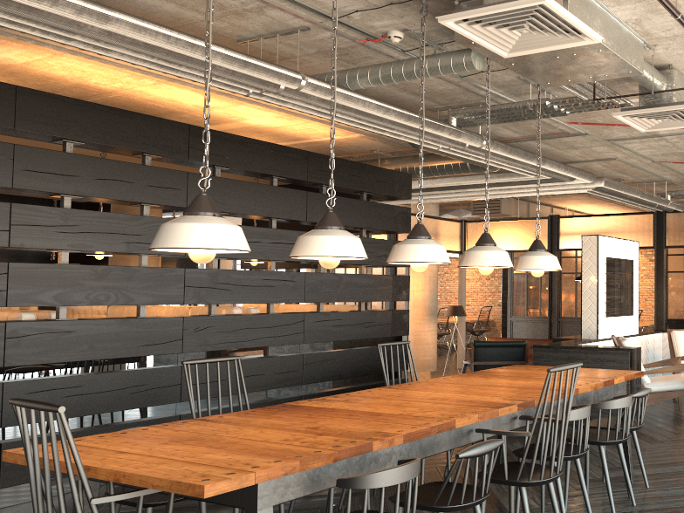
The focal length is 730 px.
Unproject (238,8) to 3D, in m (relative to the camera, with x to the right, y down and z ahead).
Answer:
(-0.58, -1.49, 4.83)

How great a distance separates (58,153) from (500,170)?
5.70m

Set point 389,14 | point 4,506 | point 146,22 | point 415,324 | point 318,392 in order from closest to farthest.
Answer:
point 146,22 < point 389,14 < point 4,506 < point 318,392 < point 415,324

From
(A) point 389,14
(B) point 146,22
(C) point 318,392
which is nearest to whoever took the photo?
(B) point 146,22

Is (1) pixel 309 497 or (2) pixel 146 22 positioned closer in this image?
(2) pixel 146 22

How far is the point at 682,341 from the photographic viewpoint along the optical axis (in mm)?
8830

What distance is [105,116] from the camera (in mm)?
6118

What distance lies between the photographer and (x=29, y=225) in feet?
18.9

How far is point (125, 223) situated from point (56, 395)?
4.19ft

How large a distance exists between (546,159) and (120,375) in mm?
4163

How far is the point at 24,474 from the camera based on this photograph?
18.7 feet

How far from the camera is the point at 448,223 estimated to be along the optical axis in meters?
13.2

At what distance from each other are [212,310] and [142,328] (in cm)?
69

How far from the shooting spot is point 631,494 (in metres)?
4.41

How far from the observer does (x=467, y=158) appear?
7179 millimetres

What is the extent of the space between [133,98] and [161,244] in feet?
15.1

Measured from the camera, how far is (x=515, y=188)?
9.19 meters

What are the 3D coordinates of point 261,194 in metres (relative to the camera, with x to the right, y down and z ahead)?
(-0.66, -0.55, 7.06)

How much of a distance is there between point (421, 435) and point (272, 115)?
4.96 m

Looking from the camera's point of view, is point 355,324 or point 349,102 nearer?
point 349,102

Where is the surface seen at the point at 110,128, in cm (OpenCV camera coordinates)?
(-158, -93, 614)

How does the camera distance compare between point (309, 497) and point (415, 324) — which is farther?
point (415, 324)

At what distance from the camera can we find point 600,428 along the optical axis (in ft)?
15.5
